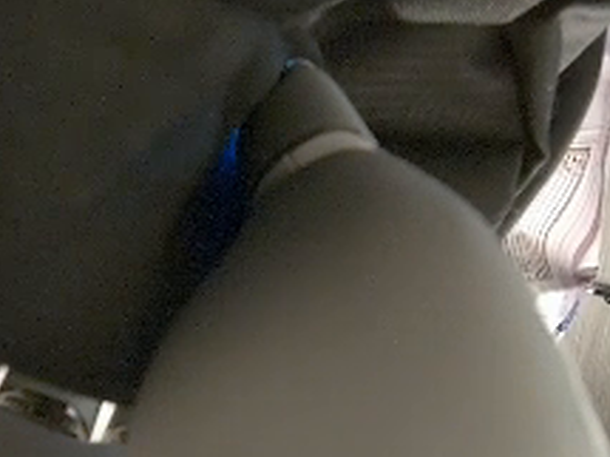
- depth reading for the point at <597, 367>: 202 cm
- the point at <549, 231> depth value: 95 cm
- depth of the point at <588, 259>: 104 cm
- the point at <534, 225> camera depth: 93 cm
